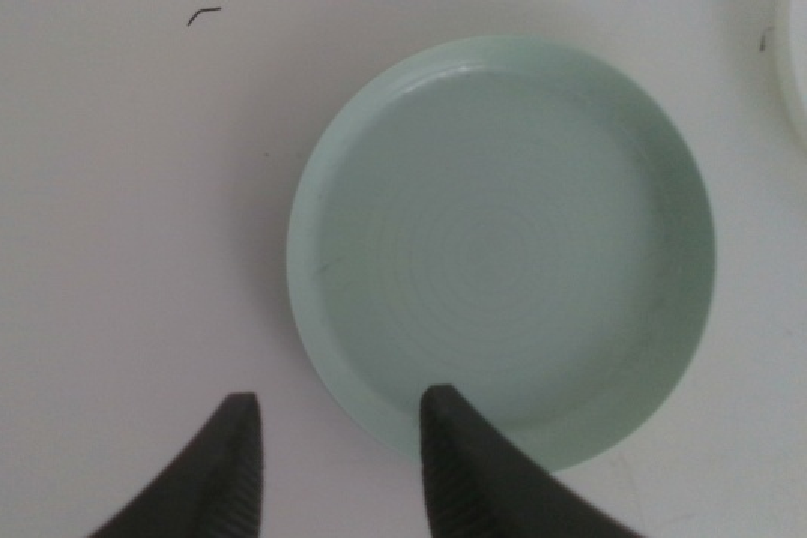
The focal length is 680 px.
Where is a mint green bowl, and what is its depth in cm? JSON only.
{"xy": [504, 245], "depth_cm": 30.6}
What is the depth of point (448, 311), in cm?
30.4
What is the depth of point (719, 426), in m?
0.318
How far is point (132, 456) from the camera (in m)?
0.297
